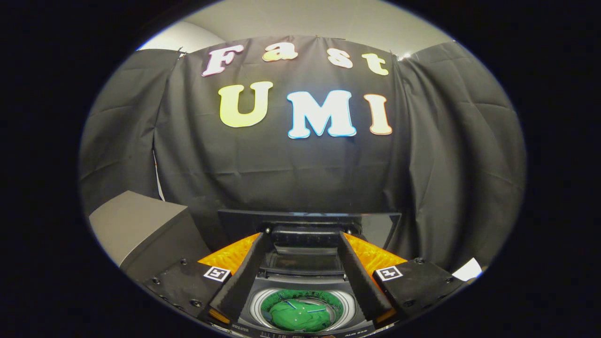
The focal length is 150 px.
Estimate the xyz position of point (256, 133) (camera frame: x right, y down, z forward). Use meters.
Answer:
(-0.256, -0.255, 0.764)

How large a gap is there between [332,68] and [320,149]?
61.4cm

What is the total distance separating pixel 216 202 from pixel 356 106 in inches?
41.12

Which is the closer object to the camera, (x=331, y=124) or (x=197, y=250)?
(x=197, y=250)

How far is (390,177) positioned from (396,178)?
0.038 meters

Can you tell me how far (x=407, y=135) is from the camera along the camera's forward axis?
29.26 inches

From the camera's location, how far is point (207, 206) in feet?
2.627

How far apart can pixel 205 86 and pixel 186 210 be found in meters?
0.900

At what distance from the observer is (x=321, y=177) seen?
2.660 feet

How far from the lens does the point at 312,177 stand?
809 mm

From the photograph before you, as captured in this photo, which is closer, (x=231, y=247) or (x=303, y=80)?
(x=231, y=247)

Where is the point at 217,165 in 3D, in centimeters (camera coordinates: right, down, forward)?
(-48.7, -6.0, 76.3)

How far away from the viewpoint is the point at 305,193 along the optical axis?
82.2 centimetres

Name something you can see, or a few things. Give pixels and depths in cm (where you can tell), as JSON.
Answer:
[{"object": "small top-loading washing machine", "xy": [300, 281], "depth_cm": 30.1}, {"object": "green garment", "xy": [300, 316]}, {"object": "grey box-shaped block", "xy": [136, 230]}]

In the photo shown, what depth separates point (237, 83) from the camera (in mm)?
705

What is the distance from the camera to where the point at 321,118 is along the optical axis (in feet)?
2.498

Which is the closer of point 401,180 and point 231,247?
point 231,247

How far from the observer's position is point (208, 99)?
2.217 ft
